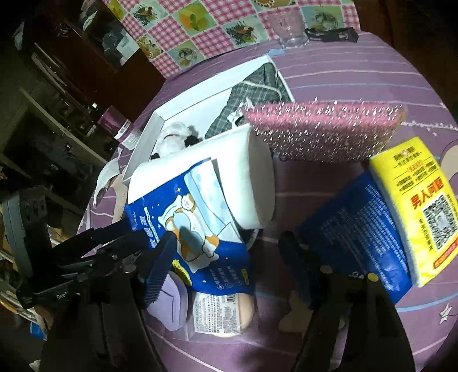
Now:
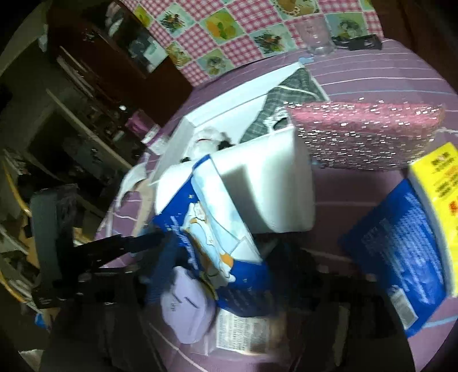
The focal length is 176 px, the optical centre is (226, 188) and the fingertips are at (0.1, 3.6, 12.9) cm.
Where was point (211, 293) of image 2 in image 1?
[183, 280]
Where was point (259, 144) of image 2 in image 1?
[219, 142]
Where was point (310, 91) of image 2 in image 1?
[273, 87]
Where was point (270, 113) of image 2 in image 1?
[233, 109]
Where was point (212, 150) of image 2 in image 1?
[179, 146]
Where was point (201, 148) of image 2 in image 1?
[168, 144]
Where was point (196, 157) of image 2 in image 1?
[164, 153]
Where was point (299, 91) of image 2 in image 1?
[262, 87]
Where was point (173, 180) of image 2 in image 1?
[141, 177]
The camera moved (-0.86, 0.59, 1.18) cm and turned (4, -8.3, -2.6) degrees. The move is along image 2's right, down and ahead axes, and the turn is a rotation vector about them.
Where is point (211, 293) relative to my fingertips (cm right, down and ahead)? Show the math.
Match in image 1: (183, 280)
Lens distortion: too large to triangulate
Depth ≈ 11.3 cm
Right of the camera ≈ -1.1 cm
Down from the camera ≈ 7.7 cm
From the fingertips = (right, down, depth) - fingertips = (-1.1, 7.7, 11.3) - (0.1, 3.6, 12.9) = (-1.2, 4.1, -1.6) cm
If I closed now, would that point be between the fingertips? no
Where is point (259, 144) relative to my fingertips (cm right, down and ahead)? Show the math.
Match in image 1: (219, 142)
Lens distortion: too large to triangulate
Depth ≈ 11.0 cm
Right of the camera ≈ 2.1 cm
Down from the camera ≈ -2.9 cm
From the fingertips = (right, down, depth) - fingertips = (2.1, -2.9, 11.0) - (0.1, 3.6, 12.9) = (2.0, -6.5, -1.9) cm
If I closed now, would that point be between the fingertips? no
